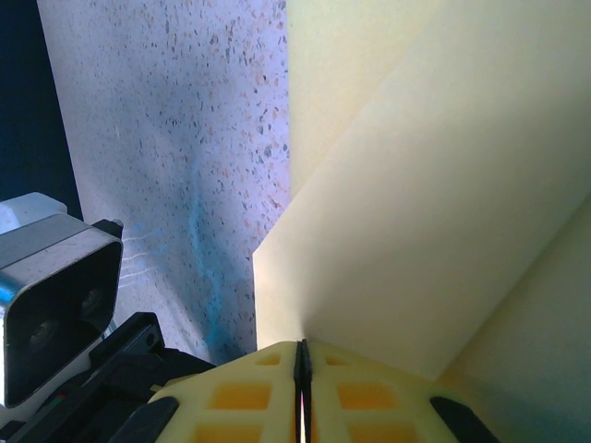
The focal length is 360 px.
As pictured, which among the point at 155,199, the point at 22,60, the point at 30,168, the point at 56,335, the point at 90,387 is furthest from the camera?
the point at 30,168

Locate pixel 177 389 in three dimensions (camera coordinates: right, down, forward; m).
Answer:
(-0.022, 0.030, 0.065)

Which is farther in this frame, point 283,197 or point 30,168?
point 30,168

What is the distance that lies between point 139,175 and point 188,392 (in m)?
0.202

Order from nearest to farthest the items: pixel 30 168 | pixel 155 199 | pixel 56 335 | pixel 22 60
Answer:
pixel 56 335 → pixel 155 199 → pixel 22 60 → pixel 30 168

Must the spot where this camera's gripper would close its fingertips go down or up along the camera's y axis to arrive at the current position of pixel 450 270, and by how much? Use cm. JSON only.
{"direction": "up", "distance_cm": 2.6}

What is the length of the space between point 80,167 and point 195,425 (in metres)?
0.505

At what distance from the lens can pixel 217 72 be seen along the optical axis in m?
0.124

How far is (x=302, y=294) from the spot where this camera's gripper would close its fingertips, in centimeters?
1.8

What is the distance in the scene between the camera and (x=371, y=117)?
74mm

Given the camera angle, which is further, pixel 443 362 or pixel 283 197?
pixel 283 197

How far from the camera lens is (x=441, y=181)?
0.213 feet

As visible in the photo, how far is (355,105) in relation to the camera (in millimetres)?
78

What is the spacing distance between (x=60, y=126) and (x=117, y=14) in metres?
0.414

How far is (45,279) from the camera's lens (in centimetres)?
9.1

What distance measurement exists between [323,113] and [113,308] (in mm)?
104

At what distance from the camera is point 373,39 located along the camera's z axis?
71 millimetres

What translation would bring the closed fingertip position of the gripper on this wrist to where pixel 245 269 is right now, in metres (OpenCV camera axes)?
(-0.021, -0.018, 0.047)

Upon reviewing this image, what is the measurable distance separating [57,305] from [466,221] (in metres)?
0.106

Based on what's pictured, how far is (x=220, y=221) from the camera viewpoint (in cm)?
14.9

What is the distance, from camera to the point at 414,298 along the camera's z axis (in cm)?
7.5

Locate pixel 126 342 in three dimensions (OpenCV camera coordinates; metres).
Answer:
(-0.078, 0.054, 0.164)

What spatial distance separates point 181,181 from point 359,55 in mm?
123

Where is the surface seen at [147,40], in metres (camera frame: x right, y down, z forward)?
(-0.072, -0.090, 0.173)

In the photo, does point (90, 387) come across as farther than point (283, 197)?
Yes

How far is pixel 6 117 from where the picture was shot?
1.655 feet

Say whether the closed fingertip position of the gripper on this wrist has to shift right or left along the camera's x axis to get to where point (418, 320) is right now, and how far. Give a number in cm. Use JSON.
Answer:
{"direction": "right", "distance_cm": 2.4}
